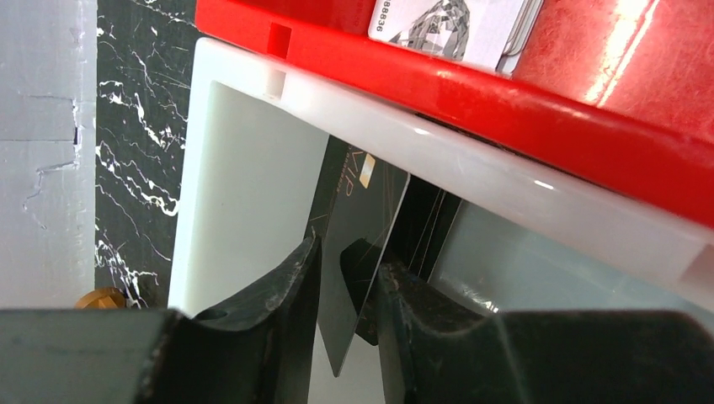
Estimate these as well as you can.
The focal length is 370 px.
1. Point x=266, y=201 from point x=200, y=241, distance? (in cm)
2.9 centimeters
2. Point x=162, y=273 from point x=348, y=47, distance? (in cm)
29.5 centimeters
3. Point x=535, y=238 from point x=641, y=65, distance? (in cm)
6.3 centimeters
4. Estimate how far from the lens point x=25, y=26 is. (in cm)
28.4 centimeters
